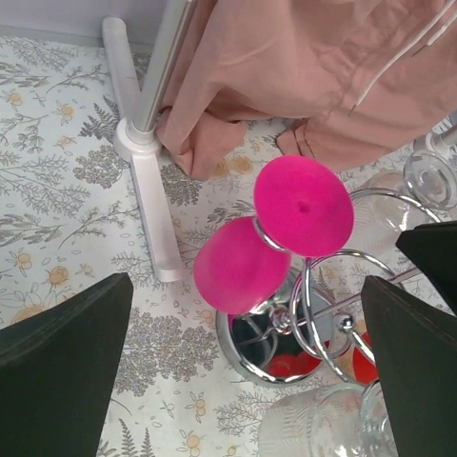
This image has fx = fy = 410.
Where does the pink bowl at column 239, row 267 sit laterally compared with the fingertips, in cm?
left by 1.0
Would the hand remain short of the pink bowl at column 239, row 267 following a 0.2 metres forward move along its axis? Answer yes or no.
No.
